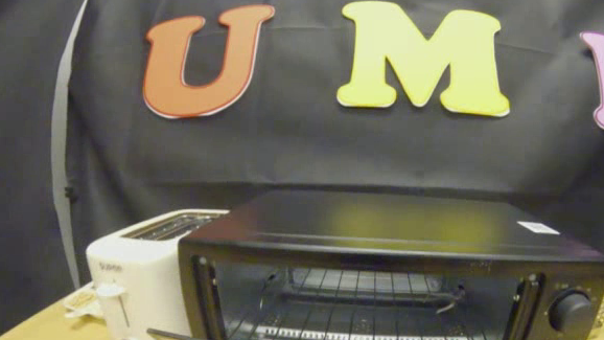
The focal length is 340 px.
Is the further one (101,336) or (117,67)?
(117,67)

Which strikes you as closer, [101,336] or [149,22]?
[101,336]

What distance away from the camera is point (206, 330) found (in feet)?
0.745

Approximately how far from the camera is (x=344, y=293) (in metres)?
0.385

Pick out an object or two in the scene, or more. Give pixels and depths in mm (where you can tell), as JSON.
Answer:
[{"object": "round black knob", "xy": [571, 310], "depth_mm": 164}, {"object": "white toaster", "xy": [140, 297], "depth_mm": 268}, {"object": "toaster oven", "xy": [384, 271], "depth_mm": 191}, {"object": "wire rack", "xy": [362, 318]}]

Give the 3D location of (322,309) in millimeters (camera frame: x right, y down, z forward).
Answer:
(19, 175, 350)

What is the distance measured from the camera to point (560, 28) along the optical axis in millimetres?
595

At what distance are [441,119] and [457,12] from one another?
1.085ft

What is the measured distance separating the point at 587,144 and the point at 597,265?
0.557 metres

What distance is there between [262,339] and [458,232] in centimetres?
21.4

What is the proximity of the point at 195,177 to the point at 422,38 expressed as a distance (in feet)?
1.852

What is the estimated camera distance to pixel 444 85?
62.5 centimetres

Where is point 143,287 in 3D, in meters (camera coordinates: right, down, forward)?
(-0.147, 0.109, 0.268)

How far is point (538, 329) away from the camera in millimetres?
180

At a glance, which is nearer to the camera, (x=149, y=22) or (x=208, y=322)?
(x=208, y=322)

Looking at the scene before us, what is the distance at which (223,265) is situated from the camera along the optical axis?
0.799 feet

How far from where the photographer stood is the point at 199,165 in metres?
0.670

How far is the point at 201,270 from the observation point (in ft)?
0.737
